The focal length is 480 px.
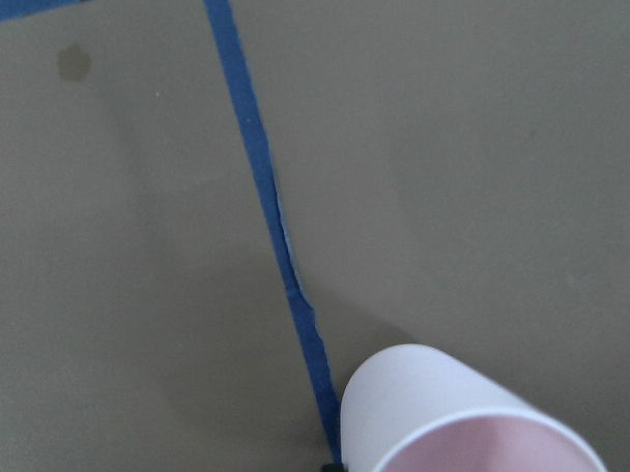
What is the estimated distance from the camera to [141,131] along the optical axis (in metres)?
0.19

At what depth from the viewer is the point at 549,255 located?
8.55 inches

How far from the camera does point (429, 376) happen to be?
0.608 feet

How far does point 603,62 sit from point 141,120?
19.7cm

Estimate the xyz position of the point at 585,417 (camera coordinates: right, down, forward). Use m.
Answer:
(0.130, 0.087, 0.230)

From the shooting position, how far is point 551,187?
0.21 meters

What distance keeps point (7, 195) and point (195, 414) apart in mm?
118

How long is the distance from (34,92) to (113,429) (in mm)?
142

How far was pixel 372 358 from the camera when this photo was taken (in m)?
0.21

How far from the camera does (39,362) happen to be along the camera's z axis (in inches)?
7.87

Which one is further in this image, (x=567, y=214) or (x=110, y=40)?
(x=567, y=214)

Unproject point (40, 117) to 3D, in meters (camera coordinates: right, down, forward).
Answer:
(-0.107, -0.046, 0.187)

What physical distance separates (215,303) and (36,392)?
83 mm

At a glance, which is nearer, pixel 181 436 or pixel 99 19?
pixel 99 19

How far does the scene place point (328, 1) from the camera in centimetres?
19.2

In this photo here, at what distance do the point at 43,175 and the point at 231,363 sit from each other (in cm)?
10.8

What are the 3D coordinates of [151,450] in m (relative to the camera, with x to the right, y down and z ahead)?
(-0.071, 0.094, 0.210)

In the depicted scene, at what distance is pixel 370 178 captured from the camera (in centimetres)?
20.4

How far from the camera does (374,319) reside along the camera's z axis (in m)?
0.21

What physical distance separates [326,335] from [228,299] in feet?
0.15

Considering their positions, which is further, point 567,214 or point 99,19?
point 567,214
